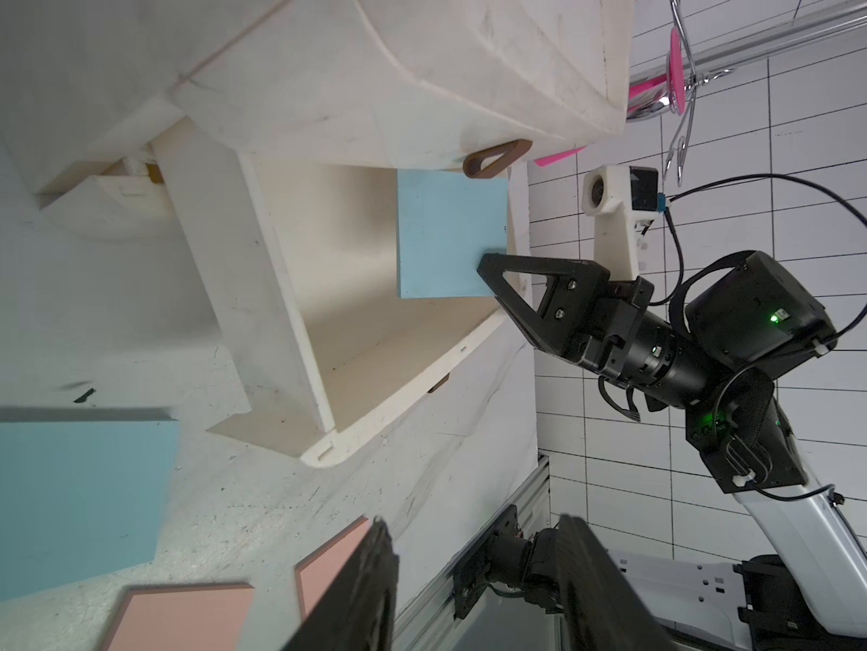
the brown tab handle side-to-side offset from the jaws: right: 1 inch
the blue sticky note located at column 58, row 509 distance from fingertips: 9 inches
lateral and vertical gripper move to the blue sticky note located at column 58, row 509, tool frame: left: 8 inches, down: 3 inches
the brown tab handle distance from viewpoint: 8 inches
